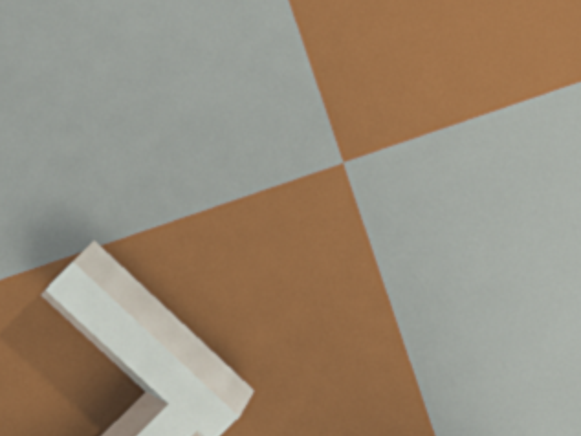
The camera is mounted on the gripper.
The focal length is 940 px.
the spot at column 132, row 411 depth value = 102 millimeters.
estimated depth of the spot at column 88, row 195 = 102 millimeters.
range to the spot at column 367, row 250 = 103 millimeters.
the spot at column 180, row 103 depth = 100 millimeters.
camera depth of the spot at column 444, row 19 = 99 millimeters.
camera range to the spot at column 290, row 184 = 102 millimeters.
